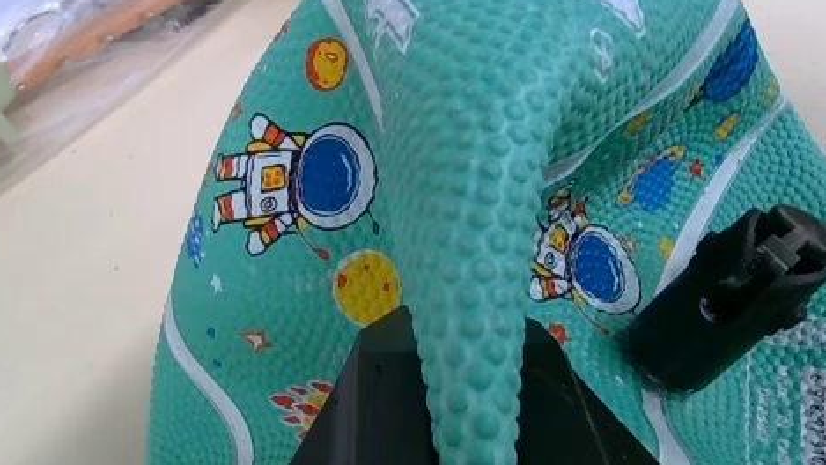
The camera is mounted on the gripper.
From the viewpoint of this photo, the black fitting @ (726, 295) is 11cm away.
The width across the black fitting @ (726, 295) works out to 2cm.
